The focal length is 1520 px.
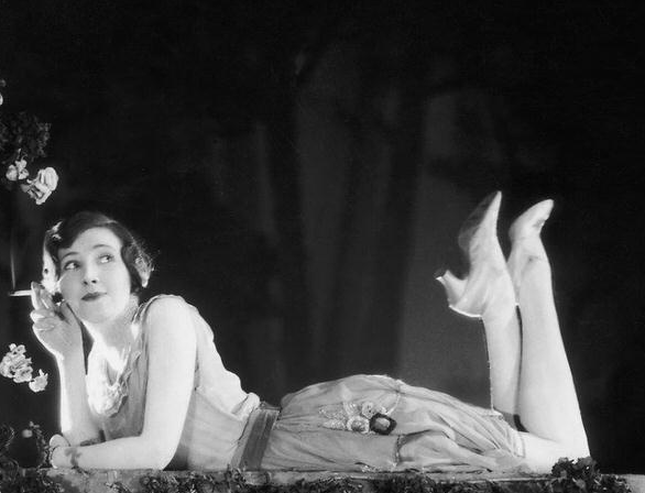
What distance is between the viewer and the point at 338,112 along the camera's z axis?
5472mm

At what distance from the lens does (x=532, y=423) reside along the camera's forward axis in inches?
186

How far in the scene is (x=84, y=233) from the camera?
15.0ft

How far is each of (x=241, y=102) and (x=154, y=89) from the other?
1.03 ft

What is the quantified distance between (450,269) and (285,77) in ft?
3.00

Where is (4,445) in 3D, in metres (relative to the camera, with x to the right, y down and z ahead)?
(-0.83, 0.52, 3.94)

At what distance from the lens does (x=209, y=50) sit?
5.37 m

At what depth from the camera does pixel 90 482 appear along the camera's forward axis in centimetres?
393

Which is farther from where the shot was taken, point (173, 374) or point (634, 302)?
point (634, 302)

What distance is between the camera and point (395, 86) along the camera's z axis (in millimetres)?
5522

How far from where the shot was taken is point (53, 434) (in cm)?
470

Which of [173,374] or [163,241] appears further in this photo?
[163,241]

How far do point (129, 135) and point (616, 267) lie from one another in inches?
76.8

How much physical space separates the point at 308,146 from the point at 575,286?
1203 millimetres

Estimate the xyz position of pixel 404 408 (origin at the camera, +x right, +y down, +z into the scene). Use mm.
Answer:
(239, 475, 4429)

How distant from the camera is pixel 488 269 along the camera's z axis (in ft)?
16.2

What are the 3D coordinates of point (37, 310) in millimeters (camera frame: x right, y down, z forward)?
(-866, 196, 4592)

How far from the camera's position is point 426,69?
5592mm

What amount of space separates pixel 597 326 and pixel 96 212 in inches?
84.7

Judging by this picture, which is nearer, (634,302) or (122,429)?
(122,429)

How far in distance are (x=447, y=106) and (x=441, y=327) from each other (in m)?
0.85
